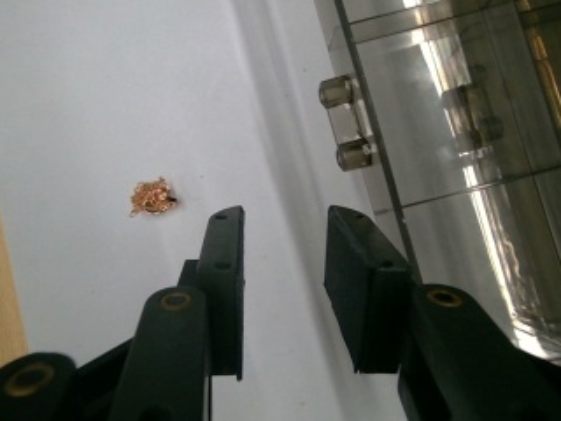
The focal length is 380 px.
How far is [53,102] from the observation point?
0.181m

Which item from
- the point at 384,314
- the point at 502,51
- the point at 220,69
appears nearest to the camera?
the point at 384,314

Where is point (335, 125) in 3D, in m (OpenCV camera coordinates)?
(0.020, -0.032, 0.144)

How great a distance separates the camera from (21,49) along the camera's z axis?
0.596 ft

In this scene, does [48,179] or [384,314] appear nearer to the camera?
[384,314]

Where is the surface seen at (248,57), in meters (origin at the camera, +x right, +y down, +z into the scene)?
(-0.017, -0.078, 0.192)

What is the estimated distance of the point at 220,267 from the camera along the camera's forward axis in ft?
0.246

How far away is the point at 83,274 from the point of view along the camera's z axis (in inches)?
6.96

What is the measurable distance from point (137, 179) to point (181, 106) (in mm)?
43

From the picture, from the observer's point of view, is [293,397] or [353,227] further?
[293,397]

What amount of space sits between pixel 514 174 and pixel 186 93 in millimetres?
157

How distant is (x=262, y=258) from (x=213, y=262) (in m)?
0.110

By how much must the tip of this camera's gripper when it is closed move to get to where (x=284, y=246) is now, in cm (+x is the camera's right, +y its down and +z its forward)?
(0.1, 1.1, 7.4)

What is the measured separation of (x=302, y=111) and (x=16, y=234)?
0.153 m

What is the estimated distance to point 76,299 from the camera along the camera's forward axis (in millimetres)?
176

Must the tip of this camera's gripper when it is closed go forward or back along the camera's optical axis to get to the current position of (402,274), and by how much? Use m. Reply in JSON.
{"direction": "back", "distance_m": 0.039}

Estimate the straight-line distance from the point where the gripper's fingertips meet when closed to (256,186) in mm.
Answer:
78

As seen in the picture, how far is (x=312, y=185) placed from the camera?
190 millimetres

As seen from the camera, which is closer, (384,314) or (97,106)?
(384,314)

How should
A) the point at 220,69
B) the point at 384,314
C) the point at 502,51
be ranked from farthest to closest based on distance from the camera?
the point at 220,69, the point at 502,51, the point at 384,314

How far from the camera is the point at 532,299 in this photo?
0.186 metres

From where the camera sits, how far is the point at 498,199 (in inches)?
7.50

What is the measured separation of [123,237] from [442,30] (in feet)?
0.627

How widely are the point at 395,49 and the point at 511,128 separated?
0.068 metres

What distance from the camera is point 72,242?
6.99 inches

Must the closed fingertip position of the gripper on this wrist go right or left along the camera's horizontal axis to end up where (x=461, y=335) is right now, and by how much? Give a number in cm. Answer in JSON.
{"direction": "right", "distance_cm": 2.8}

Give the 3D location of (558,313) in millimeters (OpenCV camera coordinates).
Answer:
(120, 44, 173)
